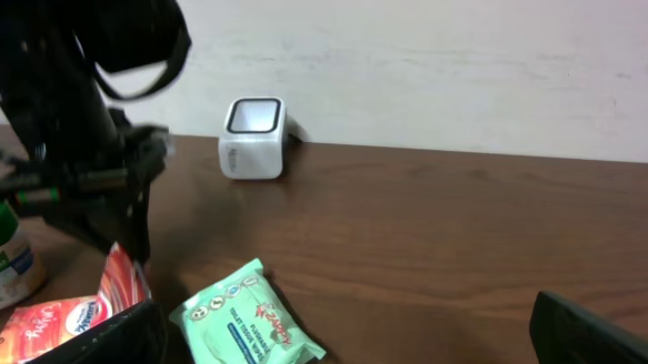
**Question:** How far must the arm move sideways so the gripper is aligned with the orange packet near (47, 323)? (Unit: inches) Answer in JSON. Use signs: + is right.
**Answer:** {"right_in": -8.9}

**Question:** The gripper must shift which way to line up with the green-lidded jar near (17, 268), left or right? Answer in JSON.
**Answer:** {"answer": "left"}

**Question:** Determine if the end effector, advanced 4 inches along its pointing direction, would still be short of the green-lidded jar near (17, 268). Answer in JSON.
**Answer:** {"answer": true}

